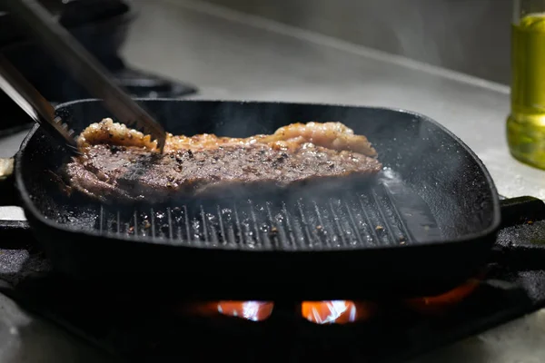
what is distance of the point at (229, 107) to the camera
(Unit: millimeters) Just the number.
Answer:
594
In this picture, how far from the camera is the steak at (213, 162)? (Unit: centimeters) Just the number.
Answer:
53.5
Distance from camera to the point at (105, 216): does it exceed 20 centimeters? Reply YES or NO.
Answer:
YES
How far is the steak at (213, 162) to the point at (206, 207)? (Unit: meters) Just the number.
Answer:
0.029
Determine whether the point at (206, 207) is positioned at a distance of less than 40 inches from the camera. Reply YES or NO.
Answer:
YES
